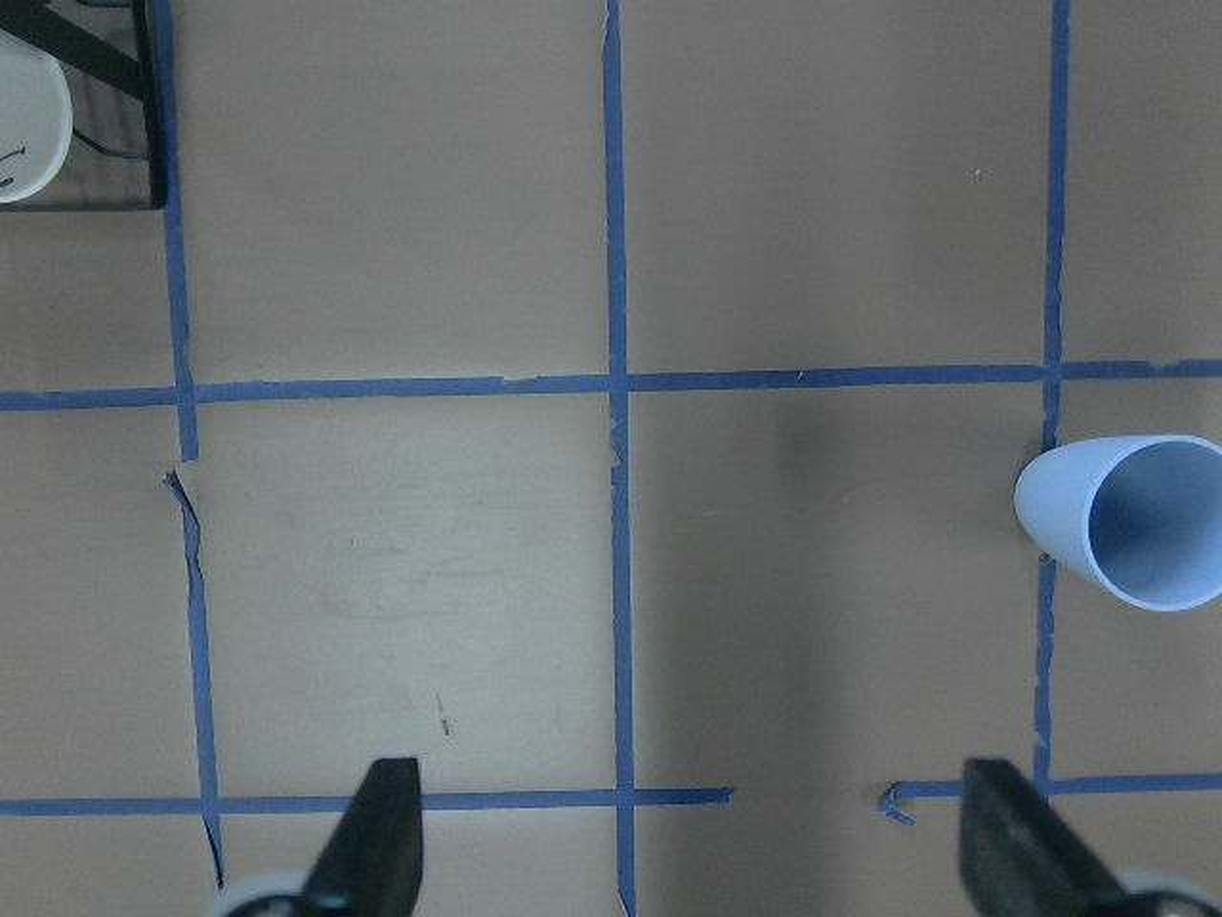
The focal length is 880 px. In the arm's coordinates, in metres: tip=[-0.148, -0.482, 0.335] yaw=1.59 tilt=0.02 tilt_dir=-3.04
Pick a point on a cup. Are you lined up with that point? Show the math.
Cup: pixel (1121, 507)
Going straight down, the gripper lands at: (640, 514)
Error right in the picture ≈ 0.265 m
Error up in the picture ≈ 0.003 m
Picture right, in the arm's axes = (cos(yaw), sin(yaw)) = (cos(1.59), sin(1.59)) = (-0.019, 1.000)
Picture up, in the arm's axes = (-sin(yaw), cos(yaw)) = (-1.000, -0.019)
Move = error right × picture right + error up × picture up = 0.265 × (-0.019, 1.000) + 0.003 × (-1.000, -0.019) = (-0.008, 0.265) m
Target = tip + move = (-0.148, -0.482) + (-0.008, 0.265) = (-0.156, -0.217) m
Length of the move = √((-0.008)² + 0.265²) = 0.265 m
Lined up (within 0.02 m)? 0.265 ≥ 0.02, so no
